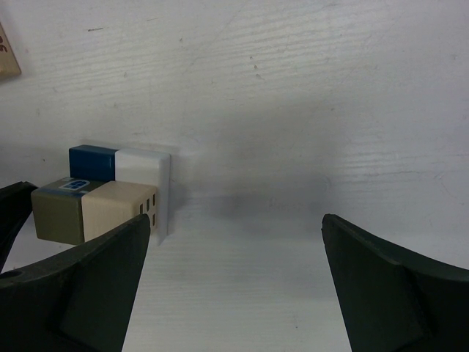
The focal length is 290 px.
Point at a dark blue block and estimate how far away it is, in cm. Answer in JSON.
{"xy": [91, 163], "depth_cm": 17.2}
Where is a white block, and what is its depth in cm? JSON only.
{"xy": [137, 165], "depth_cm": 16.9}
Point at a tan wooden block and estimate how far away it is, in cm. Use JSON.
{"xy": [116, 202], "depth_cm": 14.8}
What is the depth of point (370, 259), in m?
0.095
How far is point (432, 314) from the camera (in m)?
0.065
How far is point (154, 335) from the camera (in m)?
0.223
